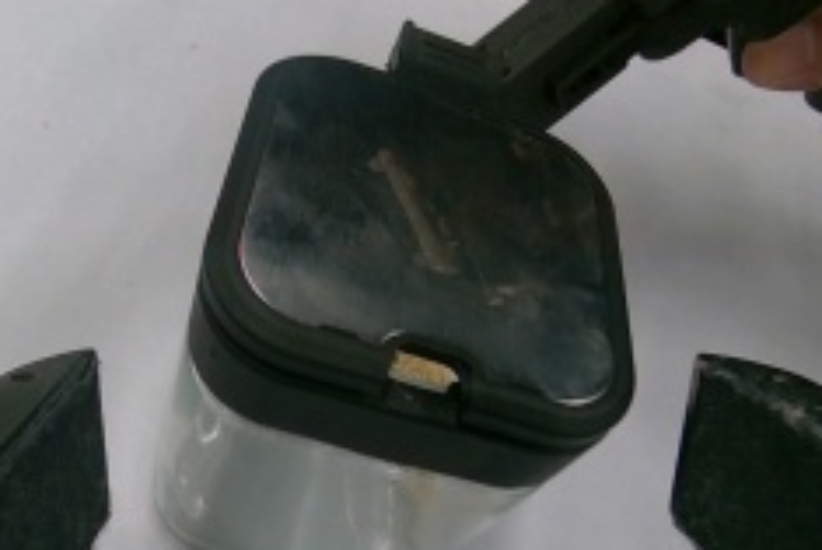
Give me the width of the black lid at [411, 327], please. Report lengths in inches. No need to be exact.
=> 3 in
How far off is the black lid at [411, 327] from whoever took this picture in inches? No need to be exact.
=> 5 in
